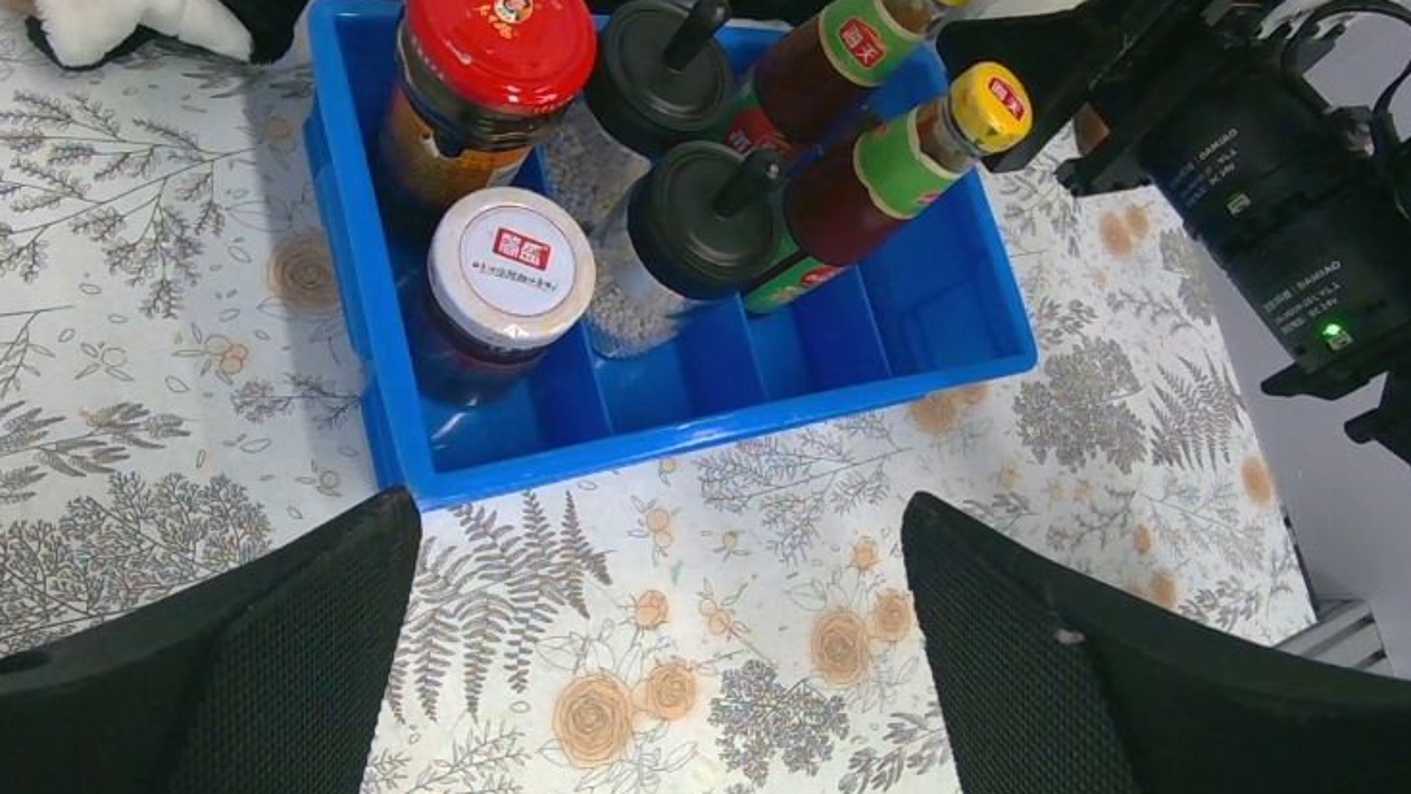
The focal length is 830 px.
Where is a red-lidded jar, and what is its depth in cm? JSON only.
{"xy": [498, 39], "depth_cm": 27.5}
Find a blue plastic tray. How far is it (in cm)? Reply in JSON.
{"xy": [906, 331], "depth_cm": 52.2}
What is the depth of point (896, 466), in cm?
50.3
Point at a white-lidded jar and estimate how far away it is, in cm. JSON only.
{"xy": [498, 302], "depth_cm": 29.6}
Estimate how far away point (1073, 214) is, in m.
0.65
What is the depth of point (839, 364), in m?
0.46
